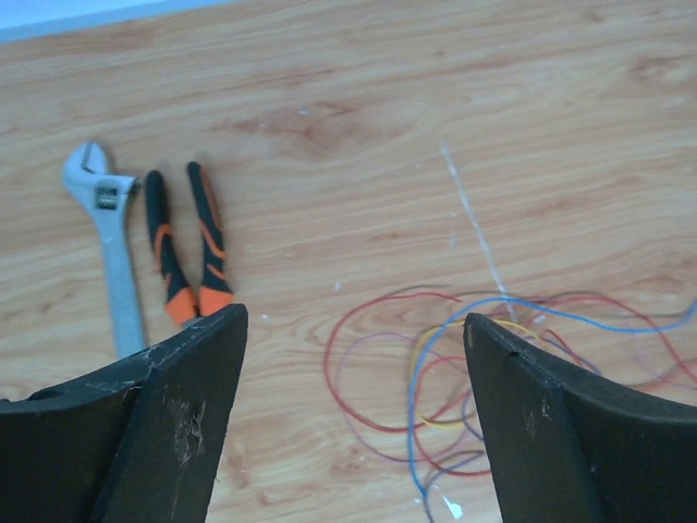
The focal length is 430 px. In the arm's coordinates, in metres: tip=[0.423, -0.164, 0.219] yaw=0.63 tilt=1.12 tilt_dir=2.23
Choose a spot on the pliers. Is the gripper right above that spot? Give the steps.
Pliers: pixel (185, 309)
Spot straight below the gripper: (370, 349)
Error right in the picture ≈ -0.144 m
Error up in the picture ≈ 0.026 m
Picture right, in the arm's axes = (cos(yaw), sin(yaw)) = (cos(0.63), sin(0.63)) = (0.808, 0.589)
Picture up, in the arm's axes = (-sin(yaw), cos(yaw)) = (-0.589, 0.808)
Move = error right · picture right + error up · picture up = -0.144 · (0.808, 0.589) + 0.026 · (-0.589, 0.808) = (-0.132, -0.064) m
Target = tip + move = (0.423, -0.164) + (-0.132, -0.064) = (0.291, -0.228) m
Distance to move = √((-0.132)² + (-0.064)²) = 0.147 m
Lined up (within 0.02 m)? 0.147 ≥ 0.02, so no
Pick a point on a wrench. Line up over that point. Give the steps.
Wrench: pixel (102, 191)
Spot straight below the gripper: (370, 349)
Error right in the picture ≈ -0.230 m
Error up in the picture ≈ 0.127 m
Picture right, in the arm's axes = (cos(yaw), sin(yaw)) = (cos(0.63), sin(0.63)) = (0.808, 0.589)
Picture up, in the arm's axes = (-sin(yaw), cos(yaw)) = (-0.589, 0.808)
Move = error right · picture right + error up · picture up = -0.230 · (0.808, 0.589) + 0.127 · (-0.589, 0.808) = (-0.261, -0.033) m
Target = tip + move = (0.423, -0.164) + (-0.261, -0.033) = (0.162, -0.197) m
Distance to move = √((-0.261)² + (-0.033)²) = 0.263 m
Lined up before the move (within 0.02 m)? 0.263 ≥ 0.02, so no
